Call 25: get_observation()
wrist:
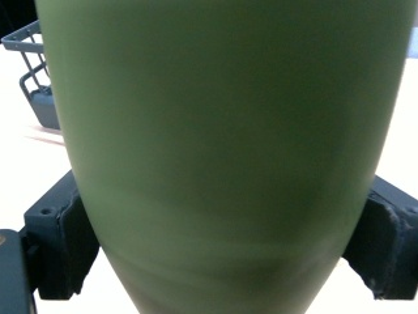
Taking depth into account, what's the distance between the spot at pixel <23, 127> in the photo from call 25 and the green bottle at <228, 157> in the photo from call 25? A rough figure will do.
37 centimeters.
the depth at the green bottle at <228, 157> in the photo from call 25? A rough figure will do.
5 centimeters.
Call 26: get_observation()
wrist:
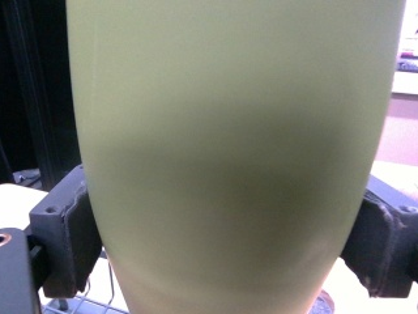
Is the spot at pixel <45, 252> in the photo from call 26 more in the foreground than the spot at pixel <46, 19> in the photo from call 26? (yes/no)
Yes.
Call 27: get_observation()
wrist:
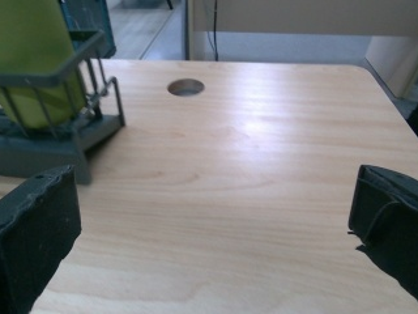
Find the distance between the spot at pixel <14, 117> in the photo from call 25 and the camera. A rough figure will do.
35 centimeters.
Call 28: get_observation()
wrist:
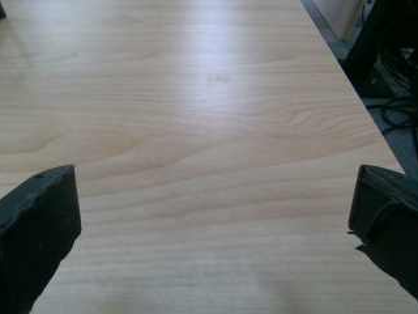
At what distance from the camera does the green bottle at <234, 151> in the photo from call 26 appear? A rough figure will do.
5 centimeters.
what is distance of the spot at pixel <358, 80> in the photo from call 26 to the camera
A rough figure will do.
5 centimeters.
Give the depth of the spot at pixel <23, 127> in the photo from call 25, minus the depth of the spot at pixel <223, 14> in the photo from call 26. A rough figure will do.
29 centimeters.
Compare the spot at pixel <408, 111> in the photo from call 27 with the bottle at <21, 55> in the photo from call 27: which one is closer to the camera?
The bottle at <21, 55> in the photo from call 27.
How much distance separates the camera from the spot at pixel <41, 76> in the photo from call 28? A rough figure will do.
21 centimeters.
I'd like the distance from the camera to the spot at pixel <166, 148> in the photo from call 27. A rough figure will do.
29 centimeters.
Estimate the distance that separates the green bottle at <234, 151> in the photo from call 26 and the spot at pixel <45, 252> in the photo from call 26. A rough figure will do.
5 centimeters.
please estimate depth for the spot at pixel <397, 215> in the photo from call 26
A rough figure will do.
7 centimeters.
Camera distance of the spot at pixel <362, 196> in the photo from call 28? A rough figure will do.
8 centimeters.
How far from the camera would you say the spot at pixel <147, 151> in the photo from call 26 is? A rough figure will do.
5 centimeters.
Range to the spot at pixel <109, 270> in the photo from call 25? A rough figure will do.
20 centimeters.
